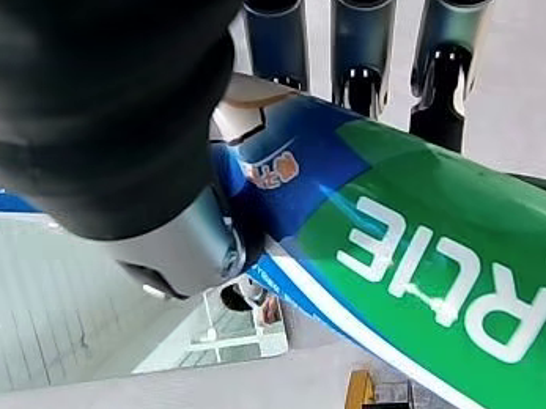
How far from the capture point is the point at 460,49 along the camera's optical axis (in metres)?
0.13

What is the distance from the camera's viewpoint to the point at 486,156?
0.37 meters

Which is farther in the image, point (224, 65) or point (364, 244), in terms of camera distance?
point (364, 244)

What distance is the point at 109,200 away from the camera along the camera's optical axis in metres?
0.07

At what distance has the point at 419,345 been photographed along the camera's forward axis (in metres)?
0.09

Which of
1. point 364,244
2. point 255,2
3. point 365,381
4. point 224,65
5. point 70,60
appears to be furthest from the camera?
point 365,381

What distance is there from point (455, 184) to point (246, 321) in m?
0.39

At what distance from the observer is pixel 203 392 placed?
1.578 ft

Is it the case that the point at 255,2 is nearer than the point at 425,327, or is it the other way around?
the point at 425,327

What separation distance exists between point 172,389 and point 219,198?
434mm

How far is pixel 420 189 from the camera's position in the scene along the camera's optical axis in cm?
9.8

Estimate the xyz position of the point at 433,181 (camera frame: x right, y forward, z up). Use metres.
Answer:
(0.033, 0.099, 0.005)

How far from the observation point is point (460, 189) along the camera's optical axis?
0.320 feet

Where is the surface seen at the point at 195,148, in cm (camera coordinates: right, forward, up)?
(-1.1, 7.5, 0.8)

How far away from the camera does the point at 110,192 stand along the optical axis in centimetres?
6.9

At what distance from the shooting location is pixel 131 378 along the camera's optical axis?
0.49 m

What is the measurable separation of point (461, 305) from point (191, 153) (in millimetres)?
57

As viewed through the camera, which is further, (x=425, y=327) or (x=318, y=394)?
(x=318, y=394)

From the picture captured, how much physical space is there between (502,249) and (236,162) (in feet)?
0.19

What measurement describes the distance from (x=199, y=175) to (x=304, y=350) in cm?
39.7

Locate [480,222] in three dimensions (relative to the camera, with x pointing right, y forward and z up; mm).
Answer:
(39, 92, -4)

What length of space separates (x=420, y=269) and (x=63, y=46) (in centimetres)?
7.0

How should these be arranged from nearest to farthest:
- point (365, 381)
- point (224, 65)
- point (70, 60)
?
point (70, 60) → point (224, 65) → point (365, 381)
